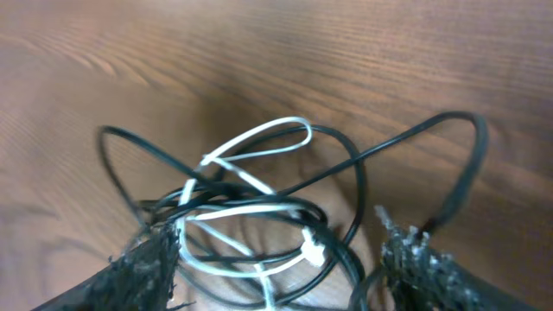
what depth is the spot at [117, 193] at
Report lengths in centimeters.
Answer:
29.6 centimeters
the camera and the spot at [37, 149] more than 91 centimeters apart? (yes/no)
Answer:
no
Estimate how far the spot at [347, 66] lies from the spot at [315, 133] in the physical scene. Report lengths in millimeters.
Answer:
71 millimeters
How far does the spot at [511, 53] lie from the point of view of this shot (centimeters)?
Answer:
21.1 centimeters
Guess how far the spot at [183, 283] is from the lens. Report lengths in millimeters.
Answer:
232 millimeters
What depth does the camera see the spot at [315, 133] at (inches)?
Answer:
9.5 inches
